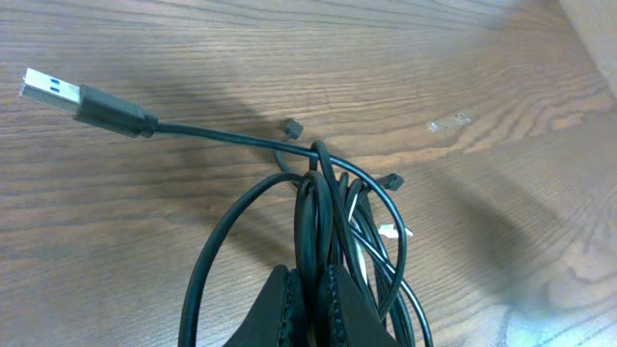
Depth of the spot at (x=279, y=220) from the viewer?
0.272 m
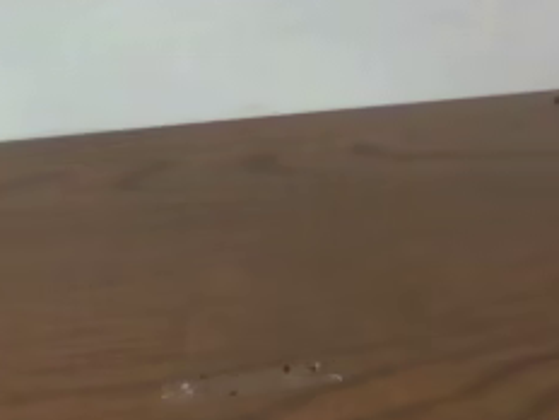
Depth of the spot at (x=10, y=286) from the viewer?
0.421 m
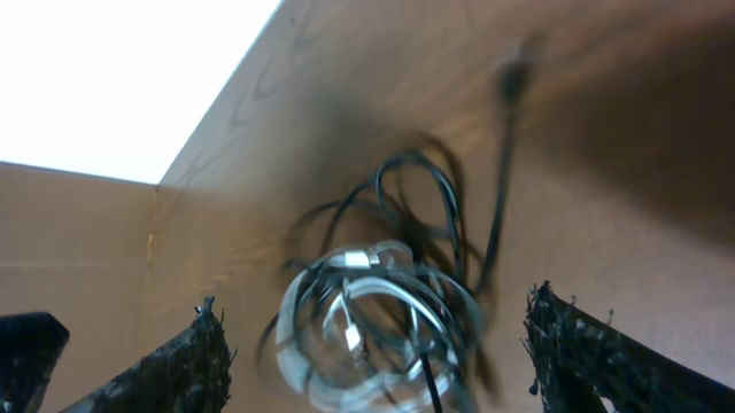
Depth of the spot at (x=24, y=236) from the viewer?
0.761 m
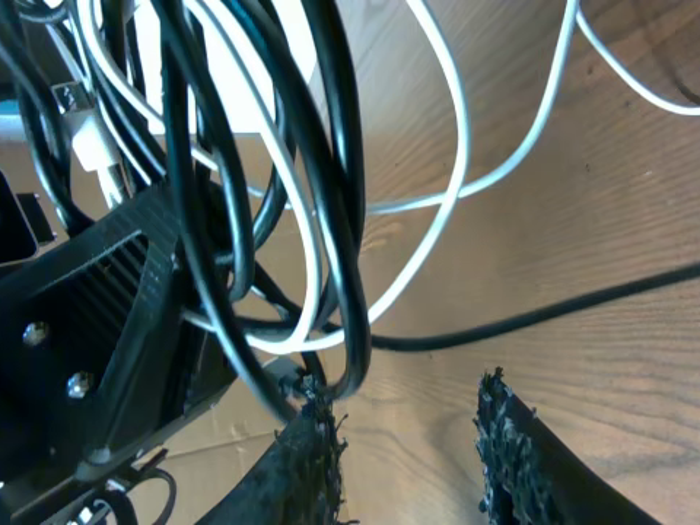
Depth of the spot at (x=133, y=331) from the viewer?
0.138 m
